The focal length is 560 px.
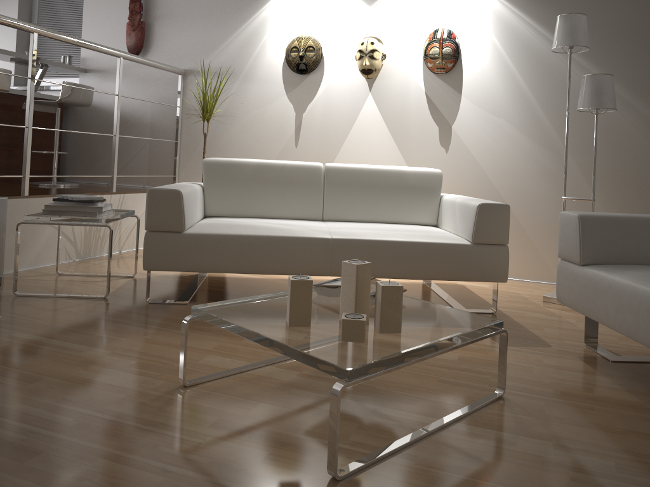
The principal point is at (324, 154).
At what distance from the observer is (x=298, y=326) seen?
5.29 feet

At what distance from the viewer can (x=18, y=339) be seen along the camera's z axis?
83.7 inches

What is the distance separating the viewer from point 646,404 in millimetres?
1799

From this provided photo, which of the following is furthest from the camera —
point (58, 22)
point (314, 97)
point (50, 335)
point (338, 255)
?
point (58, 22)

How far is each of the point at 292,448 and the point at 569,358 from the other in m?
1.33

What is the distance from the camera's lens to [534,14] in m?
3.82

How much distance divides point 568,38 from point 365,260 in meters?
1.75

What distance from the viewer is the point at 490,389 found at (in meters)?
1.86

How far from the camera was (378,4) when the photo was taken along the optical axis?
4227 mm

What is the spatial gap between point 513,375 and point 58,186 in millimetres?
3735

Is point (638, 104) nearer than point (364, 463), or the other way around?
point (364, 463)

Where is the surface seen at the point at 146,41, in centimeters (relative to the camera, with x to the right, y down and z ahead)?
(-160, -102, 499)

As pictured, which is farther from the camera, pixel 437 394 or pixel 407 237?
pixel 407 237

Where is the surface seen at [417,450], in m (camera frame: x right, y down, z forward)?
(0.24, 0.76, 1.43)

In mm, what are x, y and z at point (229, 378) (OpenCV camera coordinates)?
(-317, 745, 1844)

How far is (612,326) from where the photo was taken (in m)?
1.97

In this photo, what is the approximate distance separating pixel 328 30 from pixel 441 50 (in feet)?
3.04

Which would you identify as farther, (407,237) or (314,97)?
(314,97)

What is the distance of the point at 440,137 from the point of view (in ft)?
13.2

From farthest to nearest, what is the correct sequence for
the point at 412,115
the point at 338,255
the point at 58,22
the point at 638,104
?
1. the point at 58,22
2. the point at 412,115
3. the point at 638,104
4. the point at 338,255

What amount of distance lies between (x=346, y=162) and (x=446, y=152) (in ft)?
2.49

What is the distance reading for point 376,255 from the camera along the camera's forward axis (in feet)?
8.80

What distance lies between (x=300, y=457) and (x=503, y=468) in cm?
50
